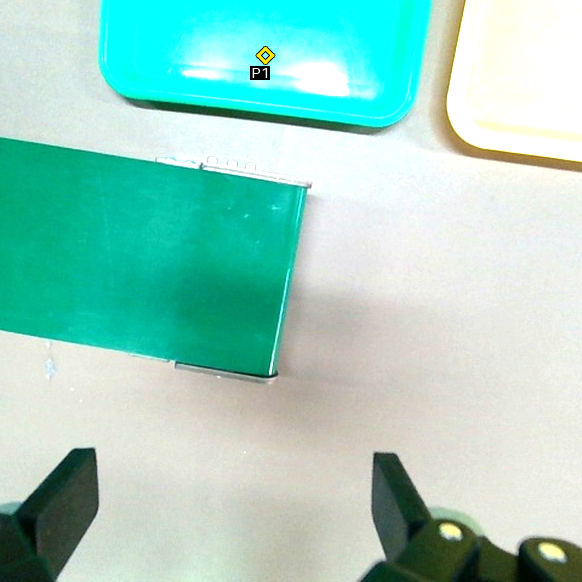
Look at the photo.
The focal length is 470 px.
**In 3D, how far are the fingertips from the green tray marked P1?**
Around 34.0cm.

